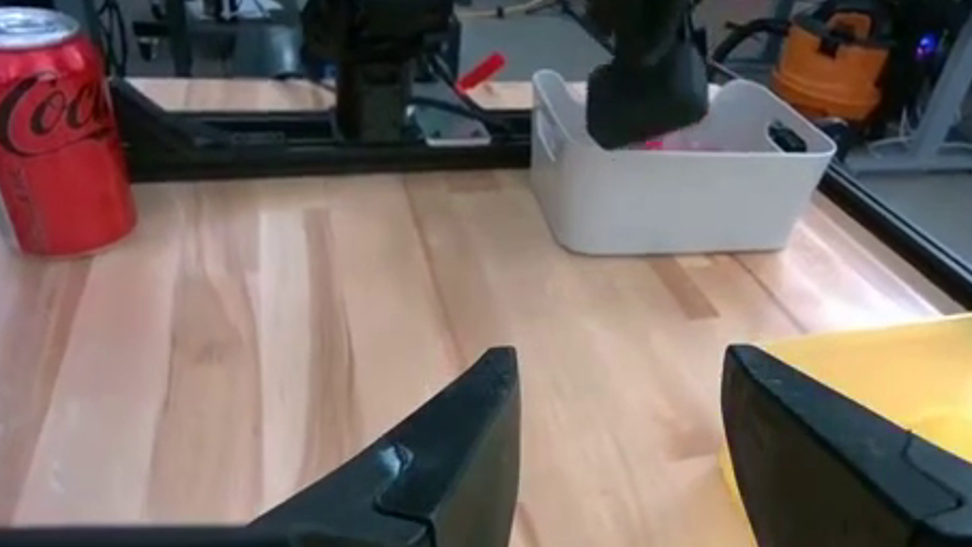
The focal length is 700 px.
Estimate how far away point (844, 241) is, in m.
0.538
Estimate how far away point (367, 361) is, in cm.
35.7
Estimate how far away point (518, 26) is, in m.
3.574
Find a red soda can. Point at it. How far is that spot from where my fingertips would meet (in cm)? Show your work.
Where the fingertips would meet: pixel (642, 386), depth: about 10.9 cm
Red soda can: pixel (26, 84), depth: about 33.0 cm
Forward = object depth - fingertip depth = 33.0 - 10.9 = 22.1 cm
Right of the fingertips: about -27.1 cm
Down from the fingertips: about -10.5 cm
Distance = sqrt(forward^2 + right^2 + down^2) = sqrt(22.1^2 + (-27.1)^2 + (-10.5)^2) = 36.5 cm
